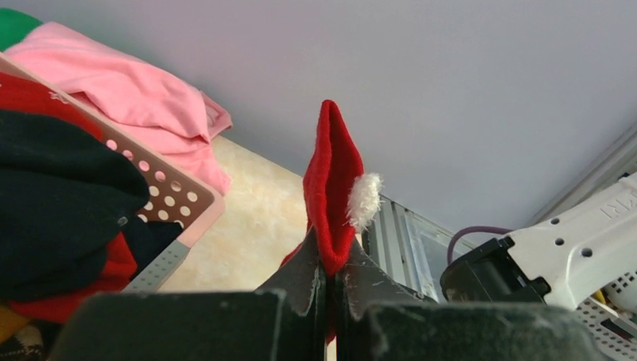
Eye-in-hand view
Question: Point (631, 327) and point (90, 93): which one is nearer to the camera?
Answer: point (90, 93)

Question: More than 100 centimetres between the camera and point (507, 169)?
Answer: no

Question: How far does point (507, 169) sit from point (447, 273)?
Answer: approximately 35.6 centimetres

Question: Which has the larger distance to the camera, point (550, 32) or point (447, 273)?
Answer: point (550, 32)

